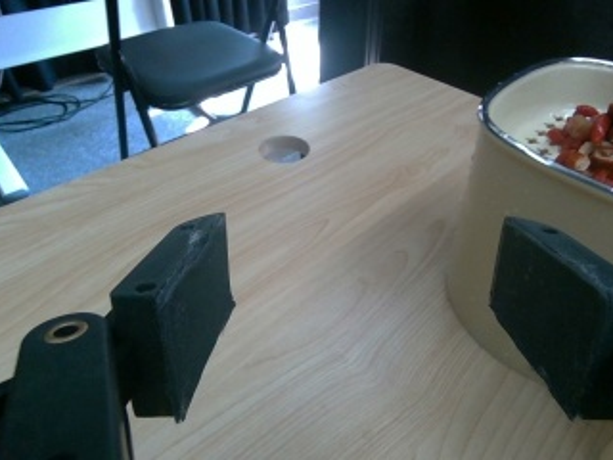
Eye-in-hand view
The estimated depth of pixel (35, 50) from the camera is 58.5 in.
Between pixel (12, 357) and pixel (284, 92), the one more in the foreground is pixel (12, 357).
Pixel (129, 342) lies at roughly 2.8 in from the camera.
